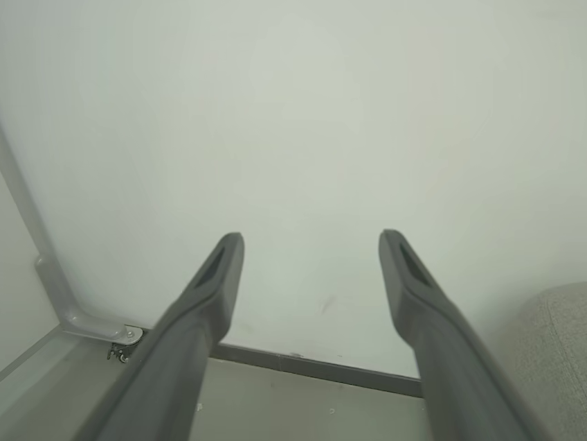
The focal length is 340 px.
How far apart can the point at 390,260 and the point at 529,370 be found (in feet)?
1.121

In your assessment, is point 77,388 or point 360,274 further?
point 77,388

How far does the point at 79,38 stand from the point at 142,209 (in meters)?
0.276

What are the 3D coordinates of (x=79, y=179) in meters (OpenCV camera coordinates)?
(-0.394, -0.075, 0.629)

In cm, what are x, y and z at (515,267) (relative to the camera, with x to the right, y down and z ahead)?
(29.9, 6.4, 45.7)

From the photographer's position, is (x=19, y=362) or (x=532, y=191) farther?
(x=19, y=362)

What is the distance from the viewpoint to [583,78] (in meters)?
0.342

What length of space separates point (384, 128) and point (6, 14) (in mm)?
602

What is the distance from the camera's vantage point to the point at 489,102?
0.380 metres

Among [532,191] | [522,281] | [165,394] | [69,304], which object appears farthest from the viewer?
[69,304]

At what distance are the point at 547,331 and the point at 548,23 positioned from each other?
0.307 metres

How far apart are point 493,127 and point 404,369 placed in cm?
43.4

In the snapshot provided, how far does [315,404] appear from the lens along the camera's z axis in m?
0.639

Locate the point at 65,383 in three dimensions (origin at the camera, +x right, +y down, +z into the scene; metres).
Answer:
(-0.494, 0.352, 0.720)

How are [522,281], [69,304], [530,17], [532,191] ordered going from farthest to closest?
1. [69,304]
2. [522,281]
3. [532,191]
4. [530,17]

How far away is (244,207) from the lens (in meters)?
0.549

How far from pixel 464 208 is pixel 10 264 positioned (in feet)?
2.666

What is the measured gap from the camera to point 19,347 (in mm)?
676

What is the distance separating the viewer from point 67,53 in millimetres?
519

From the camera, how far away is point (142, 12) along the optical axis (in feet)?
1.495

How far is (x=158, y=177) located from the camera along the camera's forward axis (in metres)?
0.574

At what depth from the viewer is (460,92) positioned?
15.14 inches
